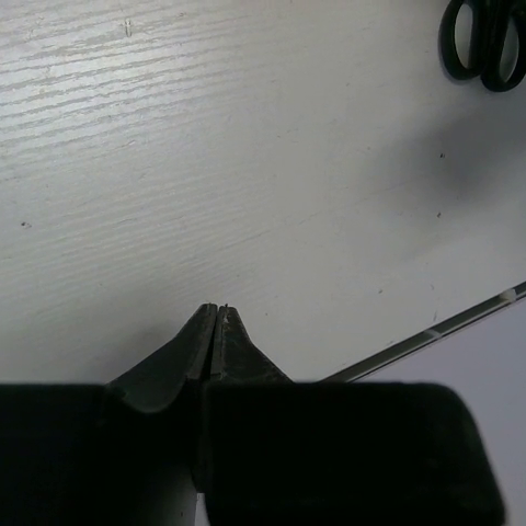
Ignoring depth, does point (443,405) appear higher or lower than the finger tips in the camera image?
In the camera image, point (443,405) appears lower than the finger tips.

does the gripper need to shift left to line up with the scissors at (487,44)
no

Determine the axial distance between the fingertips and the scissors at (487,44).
That'd be 175 mm.

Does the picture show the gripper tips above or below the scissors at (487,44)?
In the picture, the gripper tips are below the scissors at (487,44).

